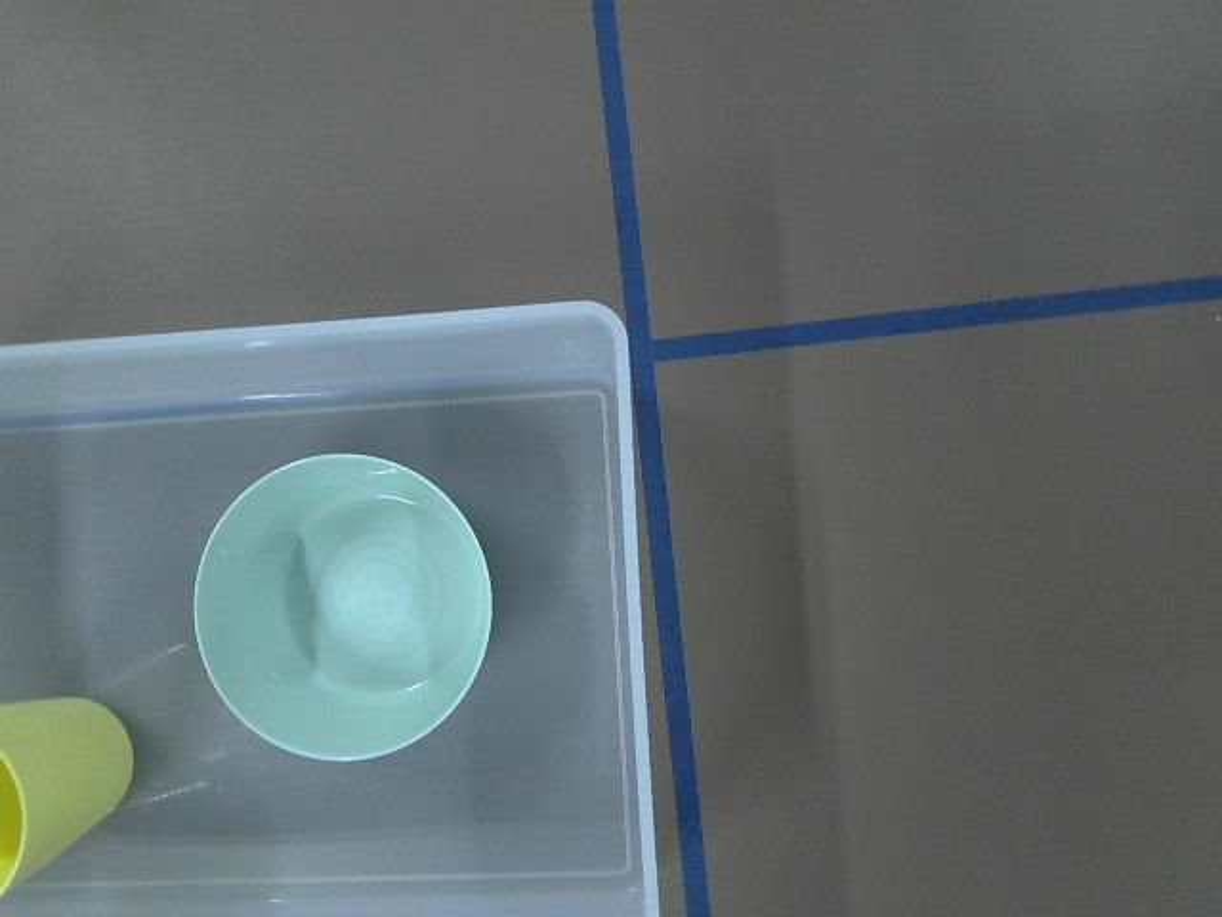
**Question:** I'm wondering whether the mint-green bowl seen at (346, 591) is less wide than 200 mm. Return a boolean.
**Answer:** true

